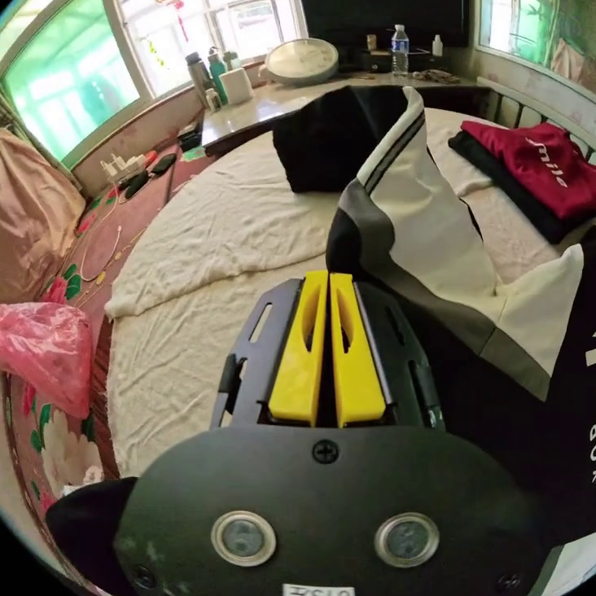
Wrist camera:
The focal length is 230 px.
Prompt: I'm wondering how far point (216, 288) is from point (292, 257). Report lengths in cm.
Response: 11.6

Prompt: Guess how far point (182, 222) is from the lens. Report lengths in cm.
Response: 41.3

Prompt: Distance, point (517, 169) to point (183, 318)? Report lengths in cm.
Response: 55.9

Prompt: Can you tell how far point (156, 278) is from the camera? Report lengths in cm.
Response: 35.4

